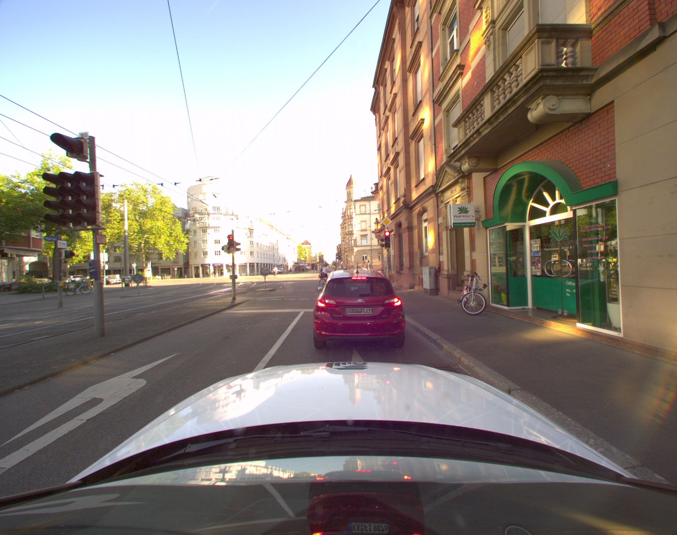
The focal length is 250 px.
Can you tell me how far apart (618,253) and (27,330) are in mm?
13023

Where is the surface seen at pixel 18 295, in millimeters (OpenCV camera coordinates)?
(-25825, 2325, 20125)

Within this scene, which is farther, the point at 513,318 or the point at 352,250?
the point at 352,250

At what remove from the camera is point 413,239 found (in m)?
14.7

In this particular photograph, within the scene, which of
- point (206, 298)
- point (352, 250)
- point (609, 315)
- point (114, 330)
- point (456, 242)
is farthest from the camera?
point (352, 250)

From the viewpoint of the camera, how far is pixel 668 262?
342 centimetres

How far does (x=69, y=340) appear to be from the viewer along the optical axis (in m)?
5.37

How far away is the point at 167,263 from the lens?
227ft

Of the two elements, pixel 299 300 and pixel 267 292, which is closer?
pixel 299 300

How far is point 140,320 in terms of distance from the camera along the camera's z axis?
23.8ft

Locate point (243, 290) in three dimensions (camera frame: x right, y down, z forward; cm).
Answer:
(-692, 169, 1761)

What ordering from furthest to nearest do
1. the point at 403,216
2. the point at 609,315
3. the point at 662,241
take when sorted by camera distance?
the point at 403,216
the point at 609,315
the point at 662,241

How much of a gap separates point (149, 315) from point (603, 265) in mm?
11934

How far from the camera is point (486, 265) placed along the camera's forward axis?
295 inches

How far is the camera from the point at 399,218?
1627 cm

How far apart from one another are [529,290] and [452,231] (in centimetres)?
402

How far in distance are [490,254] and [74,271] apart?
9991cm

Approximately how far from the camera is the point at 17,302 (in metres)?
15.8

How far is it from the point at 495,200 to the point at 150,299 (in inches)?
649

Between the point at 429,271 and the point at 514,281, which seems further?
the point at 429,271

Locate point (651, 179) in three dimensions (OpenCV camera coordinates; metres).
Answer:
(4.33, -1.20, 3.56)

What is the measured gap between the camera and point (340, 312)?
4.33m

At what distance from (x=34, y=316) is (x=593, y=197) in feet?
53.5
